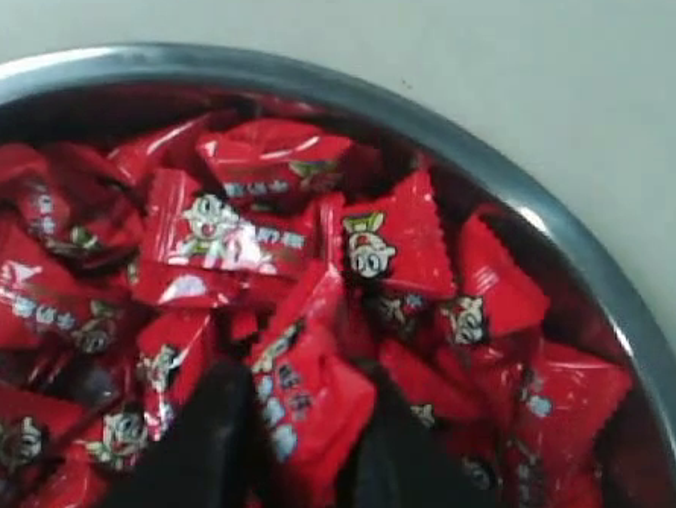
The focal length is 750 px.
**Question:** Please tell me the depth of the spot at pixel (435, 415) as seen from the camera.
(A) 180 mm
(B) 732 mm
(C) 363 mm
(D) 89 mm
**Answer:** (A)

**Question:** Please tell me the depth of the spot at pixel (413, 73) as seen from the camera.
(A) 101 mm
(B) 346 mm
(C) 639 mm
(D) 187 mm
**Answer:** (D)

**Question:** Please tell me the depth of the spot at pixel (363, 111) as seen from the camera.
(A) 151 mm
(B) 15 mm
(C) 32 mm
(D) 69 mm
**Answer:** (A)

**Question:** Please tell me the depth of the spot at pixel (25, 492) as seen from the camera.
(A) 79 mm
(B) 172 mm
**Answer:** (B)

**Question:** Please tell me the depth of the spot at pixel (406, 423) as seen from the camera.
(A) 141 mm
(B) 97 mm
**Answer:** (B)

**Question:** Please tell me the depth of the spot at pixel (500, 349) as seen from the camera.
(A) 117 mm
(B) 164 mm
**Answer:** (B)

